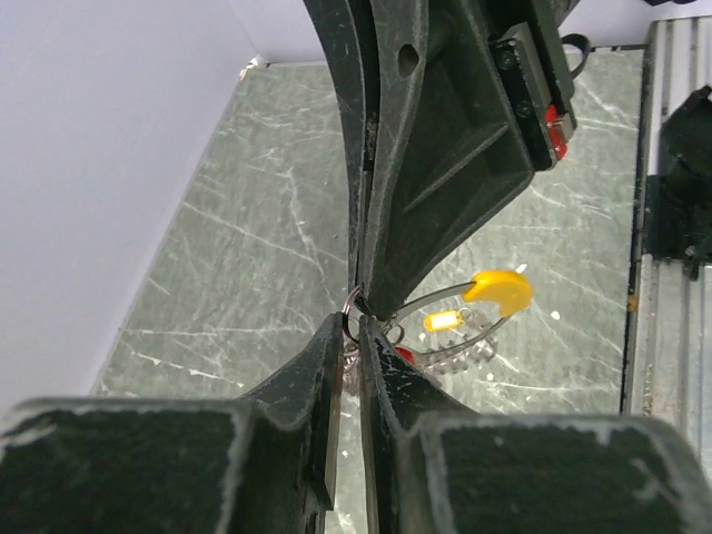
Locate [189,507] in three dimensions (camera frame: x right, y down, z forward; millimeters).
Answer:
(-11, 16, 29)

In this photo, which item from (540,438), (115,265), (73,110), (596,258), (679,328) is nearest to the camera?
(540,438)

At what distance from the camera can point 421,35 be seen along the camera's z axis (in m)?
0.12

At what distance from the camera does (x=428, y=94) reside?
144 millimetres

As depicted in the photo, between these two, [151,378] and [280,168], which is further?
[280,168]

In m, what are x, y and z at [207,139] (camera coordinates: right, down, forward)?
(-0.287, -0.253, 0.843)

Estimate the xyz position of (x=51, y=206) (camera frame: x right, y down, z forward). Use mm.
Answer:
(-418, -88, 594)

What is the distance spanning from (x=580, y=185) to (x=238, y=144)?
22.80 inches

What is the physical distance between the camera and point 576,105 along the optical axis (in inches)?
24.48

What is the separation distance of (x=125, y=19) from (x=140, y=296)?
42.8 centimetres

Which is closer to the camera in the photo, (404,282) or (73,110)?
(404,282)

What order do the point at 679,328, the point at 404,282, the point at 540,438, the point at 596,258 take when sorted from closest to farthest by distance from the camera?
the point at 540,438
the point at 404,282
the point at 679,328
the point at 596,258

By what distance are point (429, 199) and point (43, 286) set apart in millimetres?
645

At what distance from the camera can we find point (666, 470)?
0.03 meters

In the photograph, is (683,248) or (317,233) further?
(317,233)

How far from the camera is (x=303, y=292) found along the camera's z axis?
2.078 feet

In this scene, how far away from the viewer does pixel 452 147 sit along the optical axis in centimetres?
15.4

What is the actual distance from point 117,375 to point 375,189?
67.9cm

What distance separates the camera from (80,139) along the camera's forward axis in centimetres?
61.5

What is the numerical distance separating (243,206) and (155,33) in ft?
1.01

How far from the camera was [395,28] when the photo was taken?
12.8cm

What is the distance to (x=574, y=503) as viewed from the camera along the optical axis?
0.095 ft

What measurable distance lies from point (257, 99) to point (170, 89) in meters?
0.17
